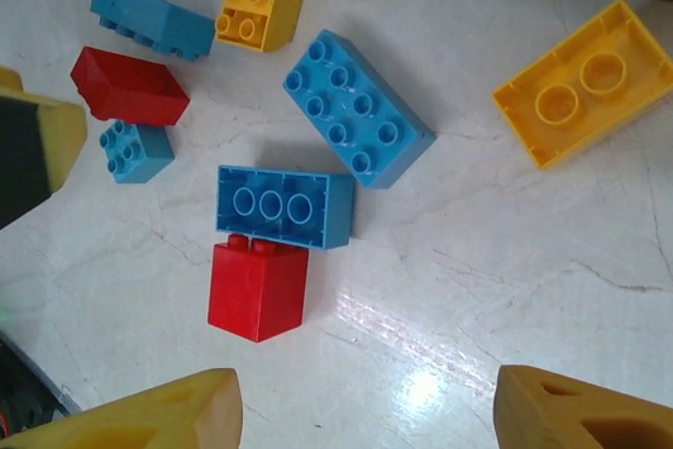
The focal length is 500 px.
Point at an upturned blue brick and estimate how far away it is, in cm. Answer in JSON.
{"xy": [286, 208], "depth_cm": 22.0}
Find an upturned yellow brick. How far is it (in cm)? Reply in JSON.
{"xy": [588, 84], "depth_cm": 15.6}
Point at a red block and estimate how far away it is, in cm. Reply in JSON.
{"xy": [259, 289], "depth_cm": 21.5}
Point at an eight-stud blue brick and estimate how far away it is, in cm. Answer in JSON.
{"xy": [358, 109], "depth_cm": 19.8}
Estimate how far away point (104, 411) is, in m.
0.073
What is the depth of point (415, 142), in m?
0.191
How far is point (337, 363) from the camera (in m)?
0.234
